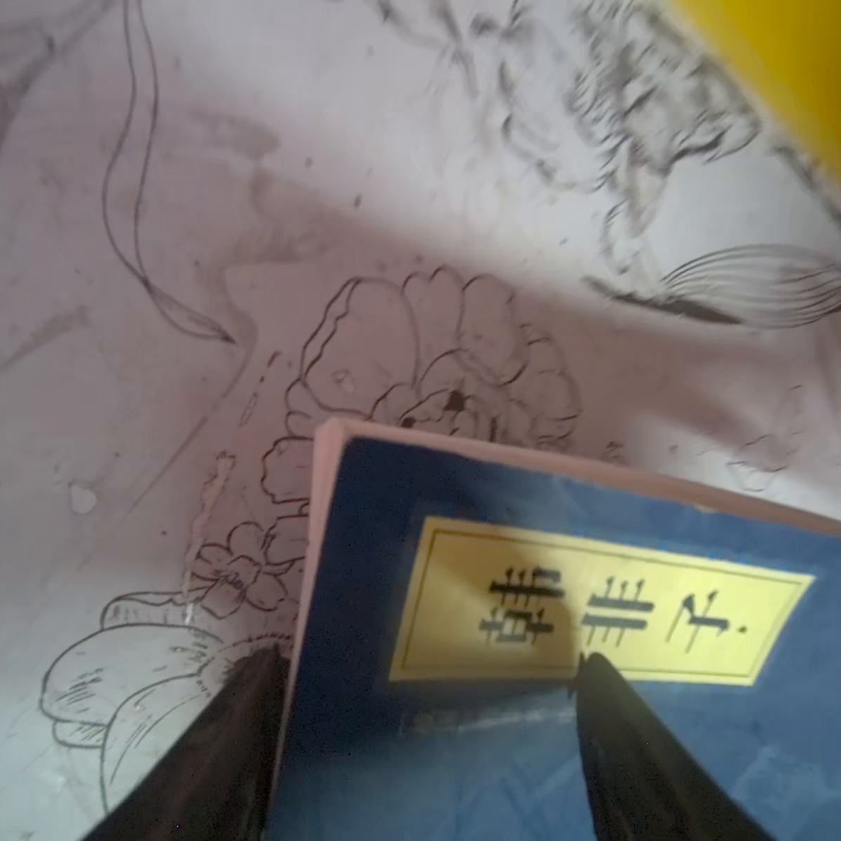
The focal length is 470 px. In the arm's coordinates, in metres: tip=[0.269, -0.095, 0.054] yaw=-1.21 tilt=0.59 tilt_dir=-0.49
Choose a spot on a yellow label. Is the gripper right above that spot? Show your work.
Yellow label: at (518, 600)
Where the gripper would land: (424, 684)
Gap right in the image ≈ 0.012 m
Gap up in the image ≈ 0.019 m
Image right, in the arm's axes = (cos(yaw), sin(yaw)) = (cos(-1.21), sin(-1.21)) = (0.353, -0.936)
Image up, in the arm's axes = (-sin(yaw), cos(yaw)) = (0.936, 0.353)
Move = gap right × image right + gap up × image up = 0.012 × (0.353, -0.936) + 0.019 × (0.936, 0.353) = (0.022, -0.005) m
Target = tip + move = (0.269, -0.095) + (0.022, -0.005) = (0.291, -0.100) m
Distance to move = √(0.022² + (-0.005)²) = 0.023 m
Lined up (within 0.02 m)? 0.023 ≥ 0.02, so no
